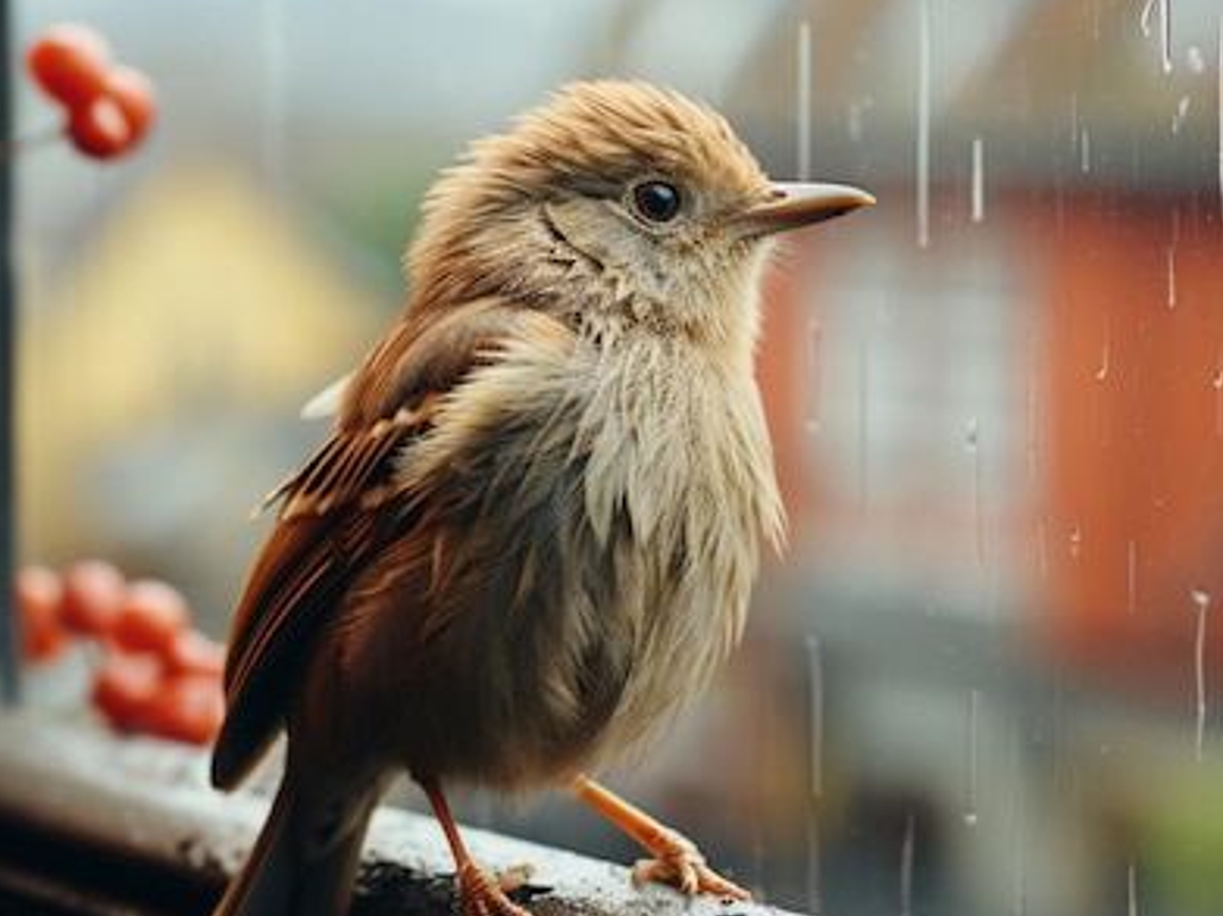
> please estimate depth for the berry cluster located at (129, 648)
240 mm
